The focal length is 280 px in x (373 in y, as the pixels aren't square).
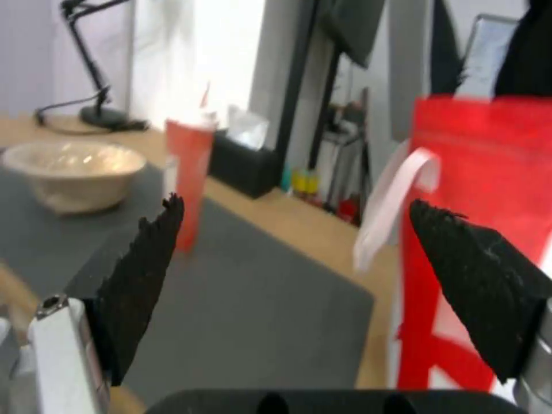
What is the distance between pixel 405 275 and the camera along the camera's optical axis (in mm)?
269

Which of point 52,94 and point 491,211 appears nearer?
point 491,211

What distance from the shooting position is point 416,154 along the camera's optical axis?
251mm

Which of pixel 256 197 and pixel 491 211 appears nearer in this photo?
pixel 491 211

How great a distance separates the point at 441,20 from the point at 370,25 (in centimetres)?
41.2

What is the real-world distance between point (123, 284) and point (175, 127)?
1.218 ft

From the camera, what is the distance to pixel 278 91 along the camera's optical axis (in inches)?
41.53

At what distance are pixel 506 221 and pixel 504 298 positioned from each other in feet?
0.465

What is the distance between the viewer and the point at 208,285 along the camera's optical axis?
1.464 feet

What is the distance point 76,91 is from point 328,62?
44.83 inches

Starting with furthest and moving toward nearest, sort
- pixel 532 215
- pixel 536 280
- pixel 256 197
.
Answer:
pixel 256 197 → pixel 532 215 → pixel 536 280

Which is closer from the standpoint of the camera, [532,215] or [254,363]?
[532,215]

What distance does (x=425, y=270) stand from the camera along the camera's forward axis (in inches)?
9.50

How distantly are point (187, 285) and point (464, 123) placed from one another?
383 millimetres

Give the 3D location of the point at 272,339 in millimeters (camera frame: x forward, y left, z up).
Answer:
(397, 5, -139)

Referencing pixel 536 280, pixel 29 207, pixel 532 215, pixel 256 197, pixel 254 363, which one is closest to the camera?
pixel 536 280

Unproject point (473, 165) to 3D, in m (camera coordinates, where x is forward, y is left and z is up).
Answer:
(0.209, -0.149, 0.024)

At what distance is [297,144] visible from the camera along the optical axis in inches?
51.55

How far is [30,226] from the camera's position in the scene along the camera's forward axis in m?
0.439

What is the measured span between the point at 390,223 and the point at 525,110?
0.381 feet

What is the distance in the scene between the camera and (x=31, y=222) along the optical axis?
17.61 inches

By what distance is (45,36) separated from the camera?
44.83 inches

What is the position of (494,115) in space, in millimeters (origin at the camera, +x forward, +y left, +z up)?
(199, -156, 50)
